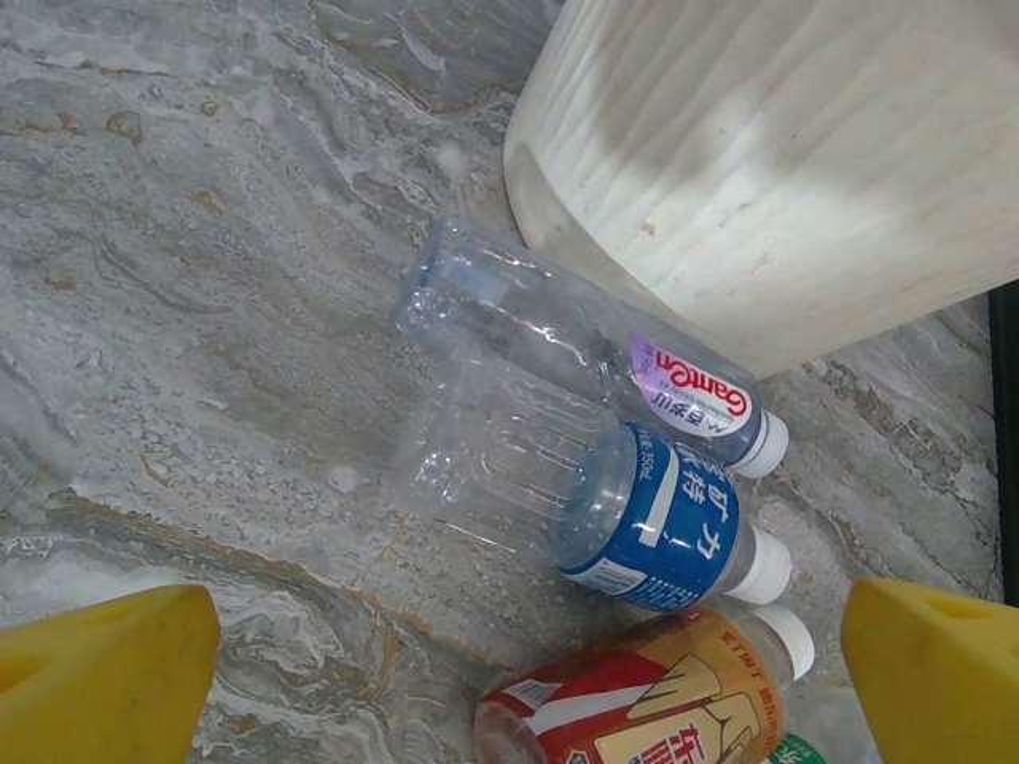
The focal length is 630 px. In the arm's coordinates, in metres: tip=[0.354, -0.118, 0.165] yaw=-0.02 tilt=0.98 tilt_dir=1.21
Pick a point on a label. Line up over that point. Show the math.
Label: at (694, 387)
Spot straight below the gripper: (333, 653)
Offset right in the image: about 0.120 m
Offset up in the image: about 0.100 m
Image right, in the arm's axes = (cos(yaw), sin(yaw)) = (cos(-0.02), sin(-0.02)) = (1.000, -0.020)
Image up, in the arm's axes = (-sin(yaw), cos(yaw)) = (0.020, 1.000)
Move = offset right * image right + offset up * image up = 0.120 * (1.000, -0.020) + 0.100 * (0.020, 1.000) = (0.122, 0.098) m
Target = tip + move = (0.354, -0.118) + (0.122, 0.098) = (0.476, -0.020) m
Length of the move = sqrt(0.122^2 + 0.098^2) = 0.156 m
Lined up already (within 0.02 m)? 0.156 >= 0.02, so no
